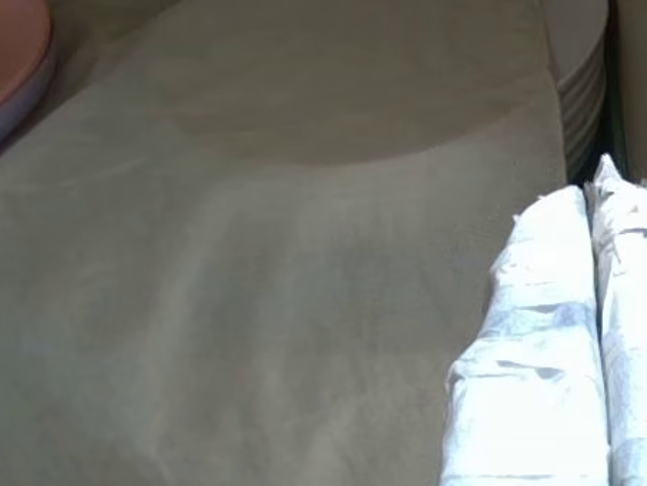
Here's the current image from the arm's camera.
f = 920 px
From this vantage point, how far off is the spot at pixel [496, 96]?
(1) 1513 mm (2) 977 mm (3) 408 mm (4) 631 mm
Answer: 3
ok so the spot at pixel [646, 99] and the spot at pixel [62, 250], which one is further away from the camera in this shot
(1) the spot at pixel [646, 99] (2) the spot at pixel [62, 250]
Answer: 2
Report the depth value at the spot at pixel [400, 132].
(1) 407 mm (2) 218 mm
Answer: 1
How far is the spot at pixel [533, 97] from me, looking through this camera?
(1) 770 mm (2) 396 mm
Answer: 2
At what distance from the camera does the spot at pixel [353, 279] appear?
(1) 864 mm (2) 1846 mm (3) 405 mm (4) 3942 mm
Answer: 3
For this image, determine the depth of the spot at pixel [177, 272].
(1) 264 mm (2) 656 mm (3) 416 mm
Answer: 3
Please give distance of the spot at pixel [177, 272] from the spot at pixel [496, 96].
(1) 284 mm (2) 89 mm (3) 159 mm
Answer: 3
